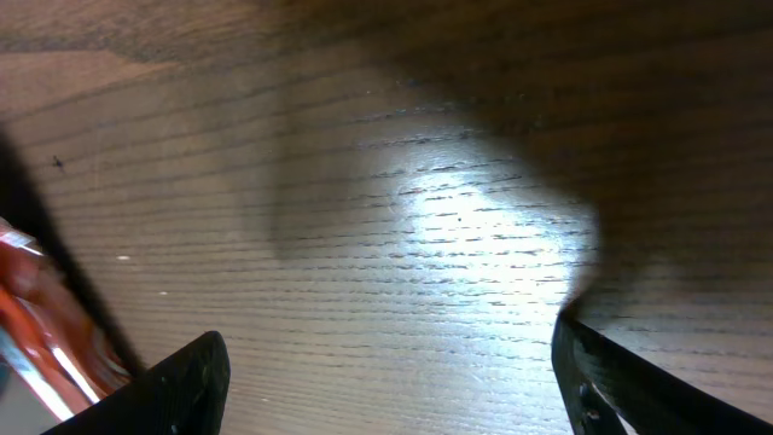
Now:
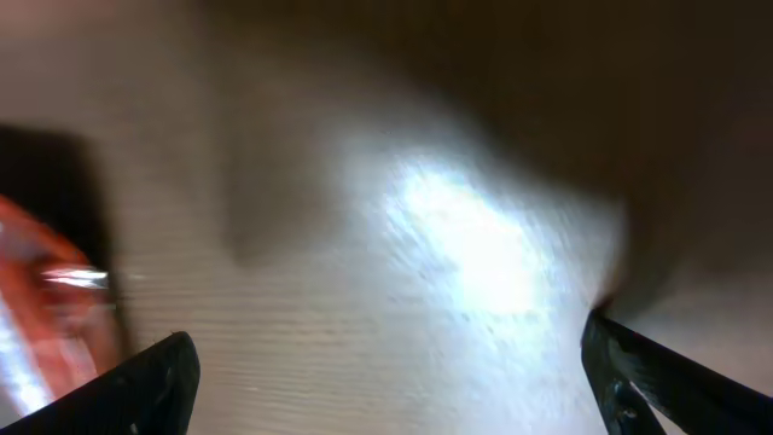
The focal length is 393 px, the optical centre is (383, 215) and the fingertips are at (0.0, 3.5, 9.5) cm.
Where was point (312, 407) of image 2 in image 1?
[318, 417]
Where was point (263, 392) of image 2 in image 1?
[274, 403]
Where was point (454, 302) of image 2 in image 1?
[449, 308]
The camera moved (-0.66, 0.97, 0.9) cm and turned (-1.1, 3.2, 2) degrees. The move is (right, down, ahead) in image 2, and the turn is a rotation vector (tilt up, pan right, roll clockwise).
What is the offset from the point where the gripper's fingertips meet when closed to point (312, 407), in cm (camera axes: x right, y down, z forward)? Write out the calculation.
Match in image 1: (318, 417)
Lens distortion: small
Corrected for the turn = (318, 417) rotated by (1.1, -3.2, -2) degrees = (303, 412)
Parallax in x = 303 - 312 = -9 px, too small to triangulate
Depth by eye ~ 14.5 cm
Right of the camera = (x - centre x) * depth / focal length = (312 - 383) * 14.5 / 393 = -2.6 cm
Down from the camera = (y - centre y) * depth / focal length = (407 - 215) * 14.5 / 393 = 7.1 cm
Offset = (right, down, depth) - fingertips = (-2.6, 7.1, 14.5) - (0.0, 3.5, 9.5) = (-2.6, 3.6, 5.0) cm
If I closed now, would that point be between the fingertips? no
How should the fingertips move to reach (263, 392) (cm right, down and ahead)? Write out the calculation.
Match in image 1: (274, 403)
Lens distortion: small, but the parallax is too slight for a reliable depth
Depth by eye ~ 14.8 cm
Right of the camera = (x - centre x) * depth / focal length = (263 - 383) * 14.8 / 393 = -4.5 cm
Down from the camera = (y - centre y) * depth / focal length = (392 - 215) * 14.8 / 393 = 6.7 cm
Offset = (right, down, depth) - fingertips = (-4.5, 6.7, 14.8) - (0.0, 3.5, 9.5) = (-4.5, 3.2, 5.3) cm
If I closed now, would that point be between the fingertips? no
